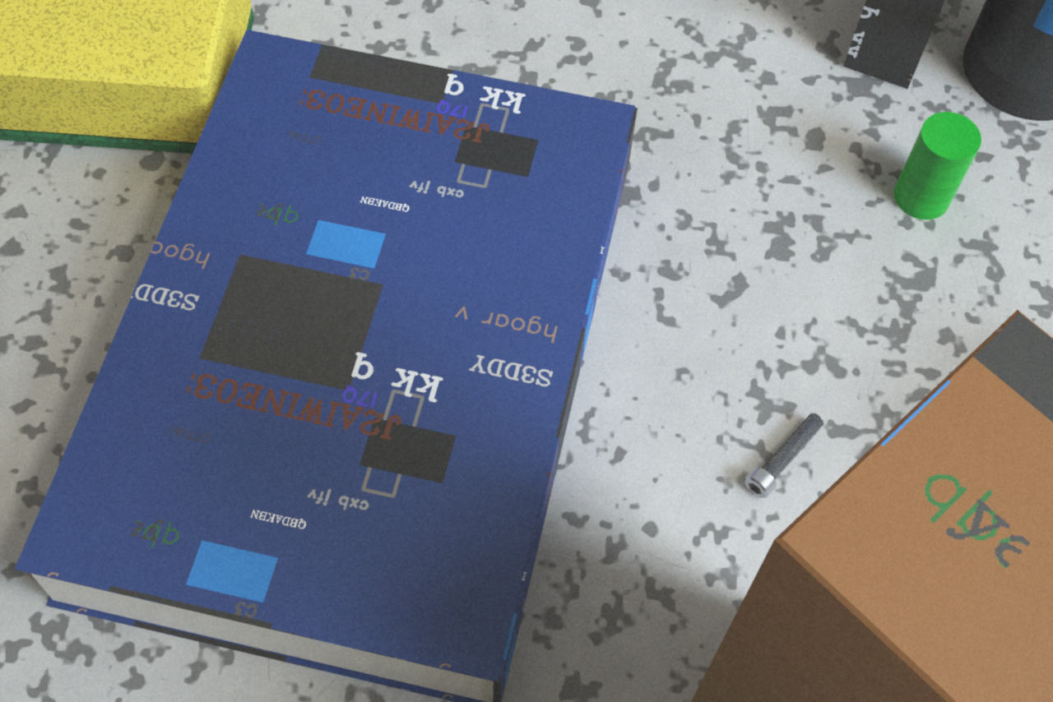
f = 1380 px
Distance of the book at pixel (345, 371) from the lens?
Around 42.8 centimetres.
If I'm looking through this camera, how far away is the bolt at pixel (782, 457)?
Around 44.7 centimetres.
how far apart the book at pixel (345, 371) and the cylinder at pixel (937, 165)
Around 21.6 centimetres.
